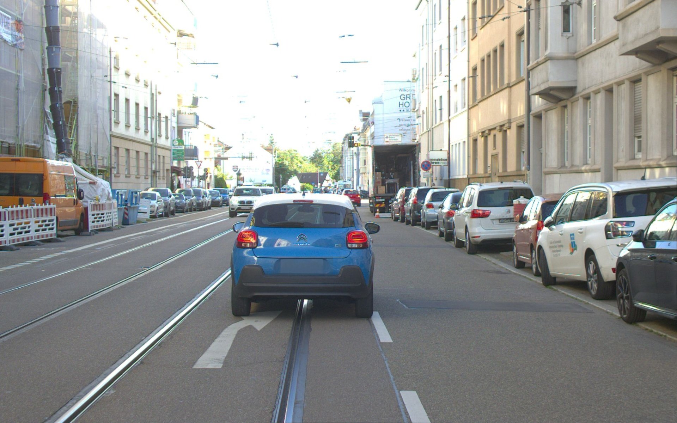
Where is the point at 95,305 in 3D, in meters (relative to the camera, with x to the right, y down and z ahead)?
(-3.17, 1.29, 15.90)

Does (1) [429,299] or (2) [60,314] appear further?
(1) [429,299]

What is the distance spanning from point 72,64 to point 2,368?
36891 millimetres

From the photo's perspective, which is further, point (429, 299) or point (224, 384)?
point (429, 299)

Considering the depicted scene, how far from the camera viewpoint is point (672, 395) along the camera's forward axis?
9.56 m

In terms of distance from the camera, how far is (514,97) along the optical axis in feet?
162

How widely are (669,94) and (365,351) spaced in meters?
17.5

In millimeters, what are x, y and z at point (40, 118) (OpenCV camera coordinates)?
(-10685, -3180, 43687)

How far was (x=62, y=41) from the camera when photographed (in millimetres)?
45811

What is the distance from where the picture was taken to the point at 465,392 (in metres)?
9.36

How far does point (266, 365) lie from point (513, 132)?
40592mm

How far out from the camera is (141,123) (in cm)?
7899

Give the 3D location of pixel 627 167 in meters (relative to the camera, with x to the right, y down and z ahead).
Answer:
(7.33, -0.98, 30.42)

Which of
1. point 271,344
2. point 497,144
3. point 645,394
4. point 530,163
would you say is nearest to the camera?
point 645,394

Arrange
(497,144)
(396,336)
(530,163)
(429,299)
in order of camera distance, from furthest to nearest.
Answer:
(497,144), (530,163), (429,299), (396,336)

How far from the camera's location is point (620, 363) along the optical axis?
11.2m

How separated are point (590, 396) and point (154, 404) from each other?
334cm

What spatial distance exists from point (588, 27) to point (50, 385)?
93.0 feet

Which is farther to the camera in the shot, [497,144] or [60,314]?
[497,144]

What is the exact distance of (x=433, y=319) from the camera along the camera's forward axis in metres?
14.6

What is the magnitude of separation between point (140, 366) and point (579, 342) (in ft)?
15.8

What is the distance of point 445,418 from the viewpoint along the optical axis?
829 cm

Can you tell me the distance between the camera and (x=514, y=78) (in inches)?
1970
